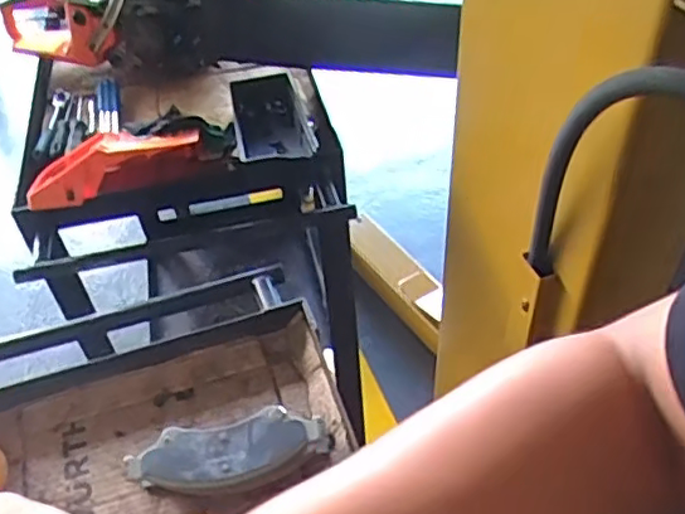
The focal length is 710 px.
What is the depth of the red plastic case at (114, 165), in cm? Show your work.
Opposite edges: (28, 190), (200, 142)
Actual size ~ 24.1 cm
Size in pixels = sqrt((200 - 28)**2 + (190 - 142)**2) = 179 px
Depth = focal length * actual size / size in pixels = 710 * 24.1 / 179 = 95.6 cm
